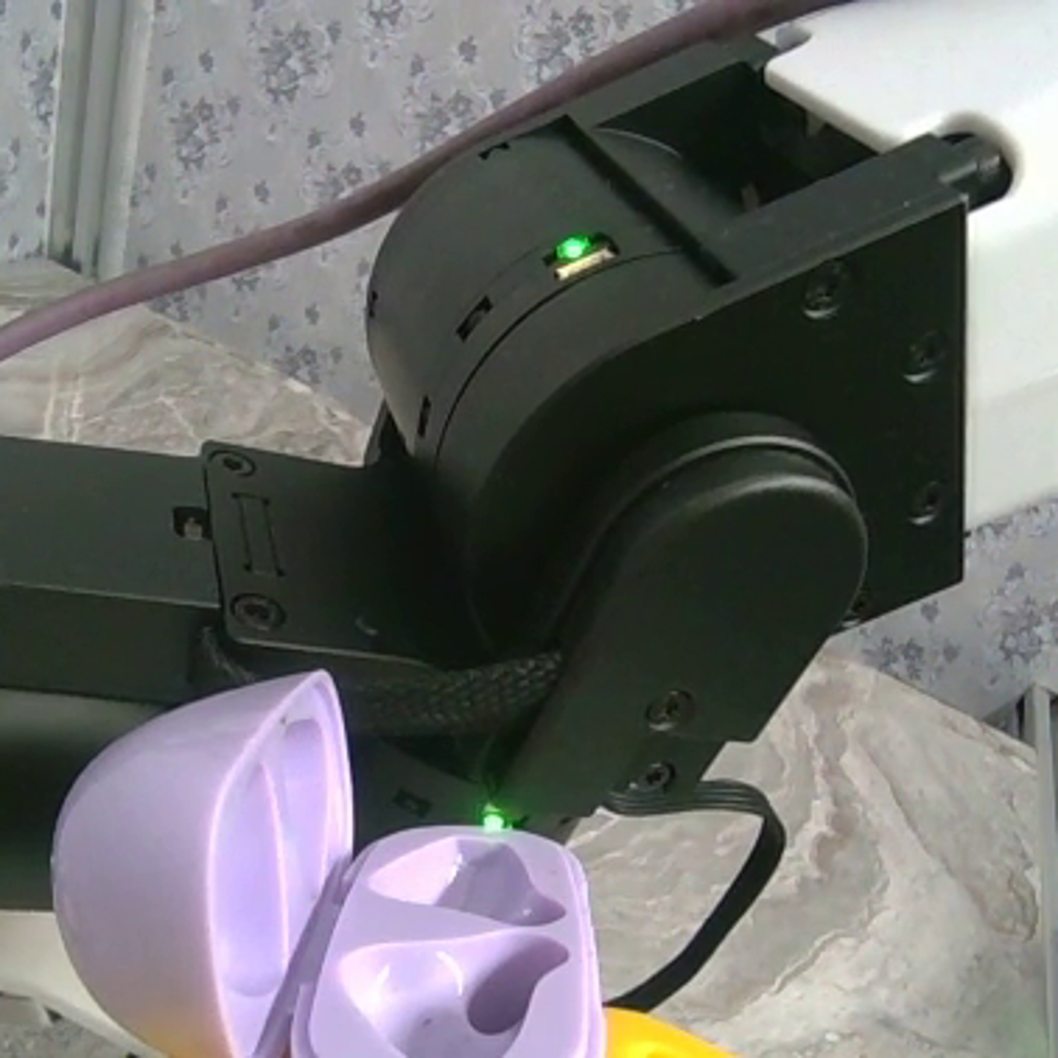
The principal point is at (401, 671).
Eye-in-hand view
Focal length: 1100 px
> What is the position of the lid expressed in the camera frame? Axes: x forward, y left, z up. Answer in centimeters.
(6.8, 1.2, -1.1)
